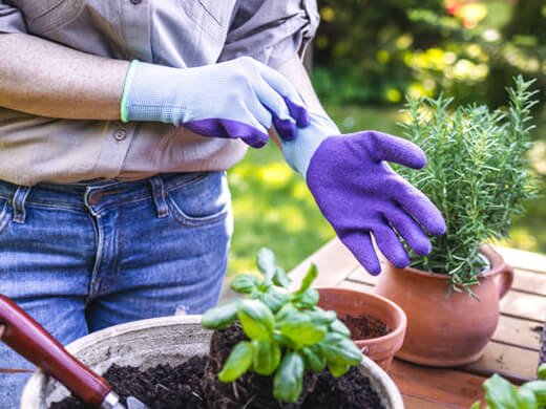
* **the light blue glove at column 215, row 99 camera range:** 1.144 meters.
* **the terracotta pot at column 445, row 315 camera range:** 1.272 meters.
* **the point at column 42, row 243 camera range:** 1.231 meters.
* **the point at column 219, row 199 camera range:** 1.371 meters.
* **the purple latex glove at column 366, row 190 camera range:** 1.199 meters.
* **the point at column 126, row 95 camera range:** 1.153 meters.
